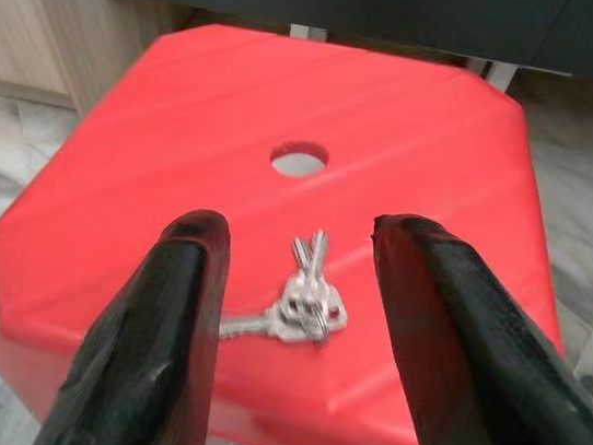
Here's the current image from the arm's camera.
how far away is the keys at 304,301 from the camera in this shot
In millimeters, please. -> I'd estimate 186mm.
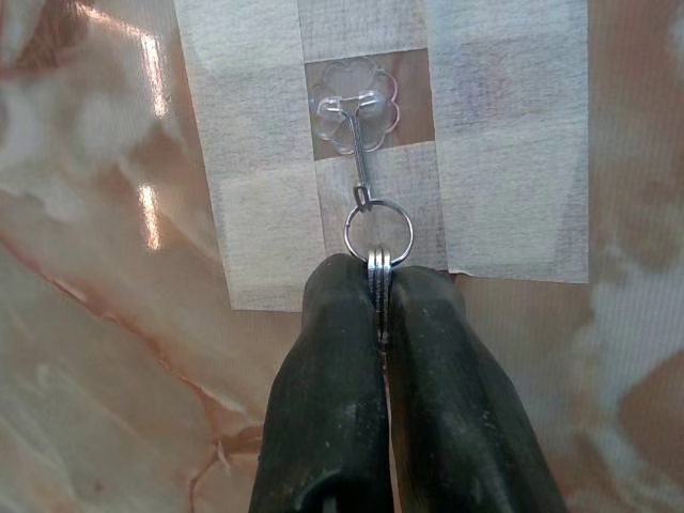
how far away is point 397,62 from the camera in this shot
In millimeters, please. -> I'd estimate 107mm.
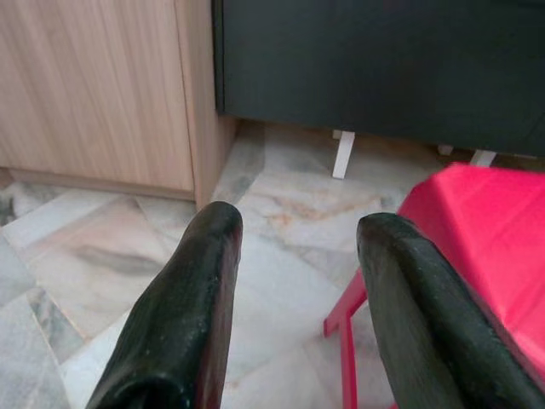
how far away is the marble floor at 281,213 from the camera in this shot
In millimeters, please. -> I'd estimate 967mm.
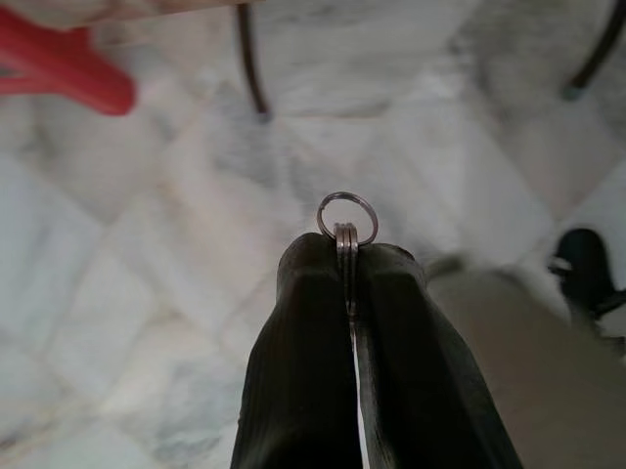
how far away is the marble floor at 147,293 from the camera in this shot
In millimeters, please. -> I'd estimate 713mm.
